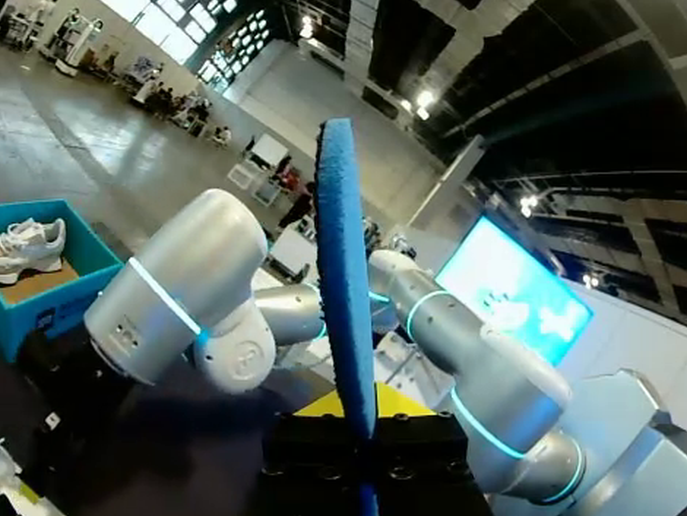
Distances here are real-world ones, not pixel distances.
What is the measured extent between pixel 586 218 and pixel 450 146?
13.985 ft

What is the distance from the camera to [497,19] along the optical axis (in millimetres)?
3349

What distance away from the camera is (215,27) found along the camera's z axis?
640.3 cm

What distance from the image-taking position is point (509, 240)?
1.70 m

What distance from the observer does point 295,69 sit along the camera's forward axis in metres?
8.02

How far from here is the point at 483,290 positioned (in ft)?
5.74

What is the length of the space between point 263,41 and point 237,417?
10271 mm

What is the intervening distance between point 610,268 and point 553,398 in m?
8.56

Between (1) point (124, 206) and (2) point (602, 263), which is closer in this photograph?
(1) point (124, 206)

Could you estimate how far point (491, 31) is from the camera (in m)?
3.66

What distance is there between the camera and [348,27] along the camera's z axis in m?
5.80

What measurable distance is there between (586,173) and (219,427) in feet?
22.92

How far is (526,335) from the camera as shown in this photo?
5.372ft

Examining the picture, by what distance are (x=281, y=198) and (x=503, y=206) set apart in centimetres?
605.8

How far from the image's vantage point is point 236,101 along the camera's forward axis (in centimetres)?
812.7

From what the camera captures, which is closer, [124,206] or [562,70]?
[124,206]

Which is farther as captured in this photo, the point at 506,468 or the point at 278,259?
the point at 278,259

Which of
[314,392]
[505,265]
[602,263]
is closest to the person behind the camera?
[314,392]

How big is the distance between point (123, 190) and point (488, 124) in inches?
286.71

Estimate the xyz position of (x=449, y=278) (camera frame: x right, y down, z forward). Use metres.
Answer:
(0.649, 0.125, 1.820)

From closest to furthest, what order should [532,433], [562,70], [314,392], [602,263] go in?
[532,433], [314,392], [562,70], [602,263]

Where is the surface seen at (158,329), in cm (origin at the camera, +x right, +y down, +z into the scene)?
(-15.1, 5.7, 21.5)

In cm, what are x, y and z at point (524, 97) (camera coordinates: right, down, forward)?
(346.0, -320.8, 471.3)
